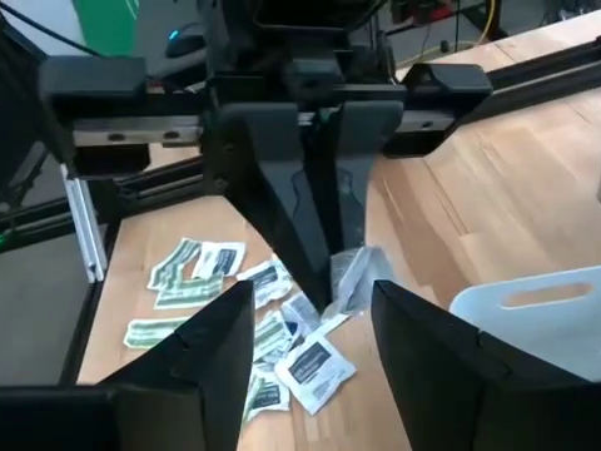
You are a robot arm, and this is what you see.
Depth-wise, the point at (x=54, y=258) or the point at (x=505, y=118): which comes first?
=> The point at (x=505, y=118) is nearer.
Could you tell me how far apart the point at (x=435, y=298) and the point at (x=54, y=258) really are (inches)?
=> Approximately 80.3 inches.
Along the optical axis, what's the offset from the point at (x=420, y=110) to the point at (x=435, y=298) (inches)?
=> Looks like 6.9 inches.
